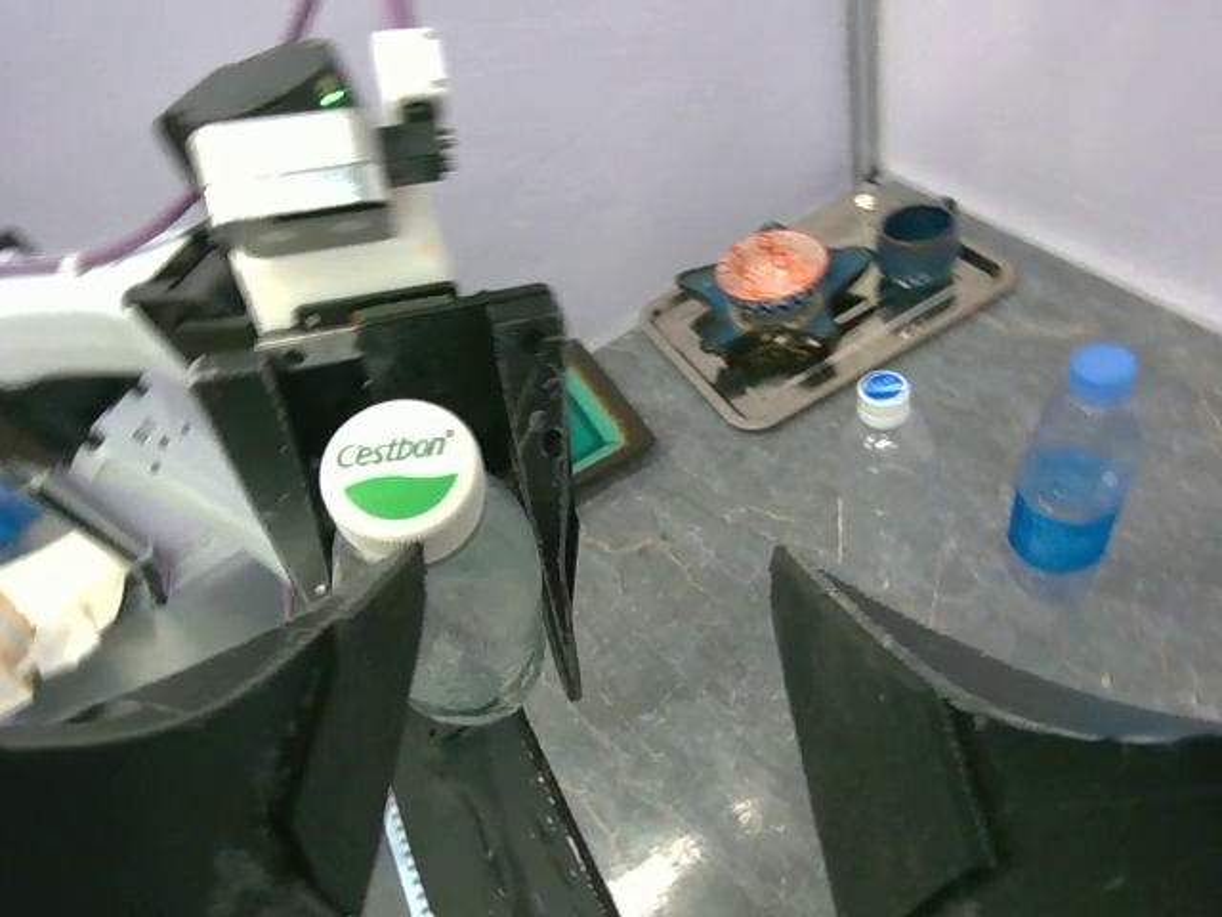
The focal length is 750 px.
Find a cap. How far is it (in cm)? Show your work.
Location: (401, 476)
Opposite edges: (319, 477), (485, 483)
Size in pixels = sqrt((485 - 319)^2 + (483 - 477)^2) = 166 px
True size: about 3.3 cm
Distance from the camera = focal length * true size / size in pixels = 750 * 3.3 / 166 = 14.9 cm
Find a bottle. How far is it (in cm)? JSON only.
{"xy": [1079, 463], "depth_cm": 45.1}
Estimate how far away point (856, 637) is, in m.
0.100
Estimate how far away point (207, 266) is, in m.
0.322
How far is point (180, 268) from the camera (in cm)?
32.9
